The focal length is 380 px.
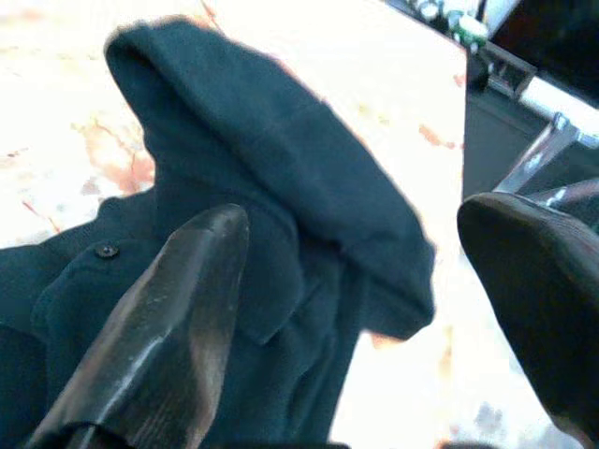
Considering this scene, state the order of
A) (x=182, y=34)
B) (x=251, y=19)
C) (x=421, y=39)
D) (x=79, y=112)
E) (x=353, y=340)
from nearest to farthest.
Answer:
(x=182, y=34)
(x=353, y=340)
(x=79, y=112)
(x=251, y=19)
(x=421, y=39)

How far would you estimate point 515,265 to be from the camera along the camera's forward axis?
0.260ft

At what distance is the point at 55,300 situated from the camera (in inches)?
5.01

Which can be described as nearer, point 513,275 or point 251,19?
point 513,275

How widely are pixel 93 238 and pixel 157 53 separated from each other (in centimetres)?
10.8

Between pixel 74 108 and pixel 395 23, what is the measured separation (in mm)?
531

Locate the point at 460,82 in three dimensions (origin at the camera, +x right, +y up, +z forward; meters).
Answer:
(0.228, 0.200, 0.542)

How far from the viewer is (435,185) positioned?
0.35m

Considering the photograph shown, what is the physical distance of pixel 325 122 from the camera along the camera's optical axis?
0.17 metres

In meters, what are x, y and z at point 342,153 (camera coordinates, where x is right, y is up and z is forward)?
(0.019, 0.031, 0.175)

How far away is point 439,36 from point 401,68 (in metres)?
0.21

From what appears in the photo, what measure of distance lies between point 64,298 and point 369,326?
14.1 cm

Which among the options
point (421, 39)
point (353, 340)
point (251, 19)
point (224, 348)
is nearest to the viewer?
point (224, 348)

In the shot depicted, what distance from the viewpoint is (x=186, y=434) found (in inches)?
2.45

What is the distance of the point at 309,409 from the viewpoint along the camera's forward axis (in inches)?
6.18

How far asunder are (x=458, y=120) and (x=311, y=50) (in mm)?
196

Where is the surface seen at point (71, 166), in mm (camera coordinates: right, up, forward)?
(-141, 34, 231)

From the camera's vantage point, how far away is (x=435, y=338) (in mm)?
242

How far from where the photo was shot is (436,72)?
53.5 centimetres

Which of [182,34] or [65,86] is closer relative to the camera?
[182,34]

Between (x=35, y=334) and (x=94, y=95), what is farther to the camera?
(x=94, y=95)

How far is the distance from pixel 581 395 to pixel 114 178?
245mm

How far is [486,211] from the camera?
3.54 inches
